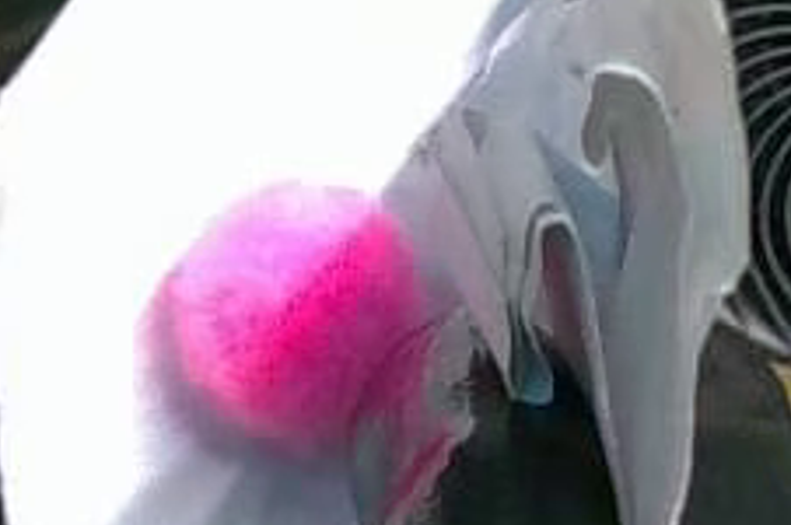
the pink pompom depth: 4 in
